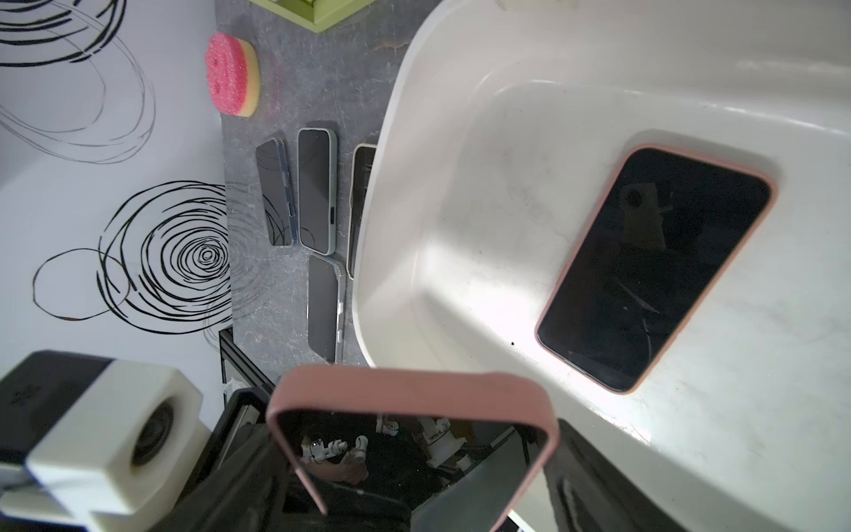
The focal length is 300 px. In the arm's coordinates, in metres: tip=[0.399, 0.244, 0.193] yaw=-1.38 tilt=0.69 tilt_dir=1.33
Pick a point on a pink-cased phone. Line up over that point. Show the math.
Pink-cased phone: pixel (503, 397)
Where the gripper would land: (553, 300)
Error right in the picture ≈ 0.028 m, after correcting for the viewing angle (in raw pixels, the point is left of the landing spot)
Error up in the picture ≈ 0.025 m, after correcting for the viewing angle (in raw pixels, the point is below the landing spot)
Picture right, in the arm's axes = (cos(yaw), sin(yaw)) = (cos(-1.38), sin(-1.38)) = (0.190, -0.982)
Picture up, in the arm's axes = (-sin(yaw), cos(yaw)) = (0.982, 0.190)
Move = error right · picture right + error up · picture up = 0.028 · (0.190, -0.982) + 0.025 · (0.982, 0.190) = (0.030, -0.023) m
Goal = tip + move = (0.399, 0.244) + (0.030, -0.023) = (0.429, 0.221) m
Distance to move = √(0.030² + (-0.023)²) = 0.038 m
Lined up already (within 0.02 m)? 0.038 ≥ 0.02, so no
